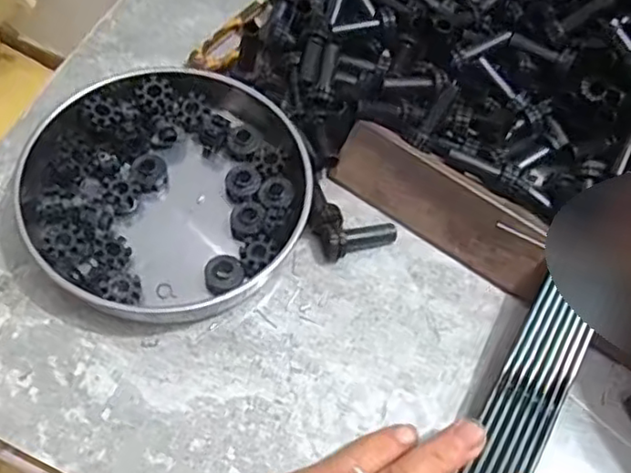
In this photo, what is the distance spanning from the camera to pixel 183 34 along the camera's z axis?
1.328 feet

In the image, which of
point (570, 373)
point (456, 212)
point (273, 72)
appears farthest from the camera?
point (273, 72)

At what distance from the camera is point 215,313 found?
0.32 m

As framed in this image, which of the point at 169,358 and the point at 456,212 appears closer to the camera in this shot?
the point at 169,358

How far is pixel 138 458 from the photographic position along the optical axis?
28.9 cm

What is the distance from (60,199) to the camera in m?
0.32

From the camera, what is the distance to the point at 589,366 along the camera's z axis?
1.083 ft

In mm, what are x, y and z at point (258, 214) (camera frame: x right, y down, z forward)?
(-29, -11, 338)

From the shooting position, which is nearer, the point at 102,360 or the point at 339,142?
the point at 102,360

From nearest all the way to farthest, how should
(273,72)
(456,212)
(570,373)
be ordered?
(570,373), (456,212), (273,72)

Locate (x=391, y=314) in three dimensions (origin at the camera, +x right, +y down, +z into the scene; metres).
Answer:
(0.038, 0.039, 0.330)

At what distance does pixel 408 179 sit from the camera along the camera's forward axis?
13.52 inches

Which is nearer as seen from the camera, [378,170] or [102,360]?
[102,360]

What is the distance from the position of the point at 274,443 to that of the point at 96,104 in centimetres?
19.3

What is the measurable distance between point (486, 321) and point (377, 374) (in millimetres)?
63

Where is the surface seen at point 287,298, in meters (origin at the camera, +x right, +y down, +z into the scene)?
(-0.014, 0.031, 0.329)

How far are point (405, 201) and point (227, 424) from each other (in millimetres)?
142

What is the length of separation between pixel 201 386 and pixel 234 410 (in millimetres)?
19

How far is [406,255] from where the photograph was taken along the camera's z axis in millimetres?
347

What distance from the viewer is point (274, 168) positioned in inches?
13.85

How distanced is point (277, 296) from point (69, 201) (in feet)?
0.36

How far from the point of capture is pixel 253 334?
31.9cm

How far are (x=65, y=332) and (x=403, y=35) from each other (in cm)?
24.8
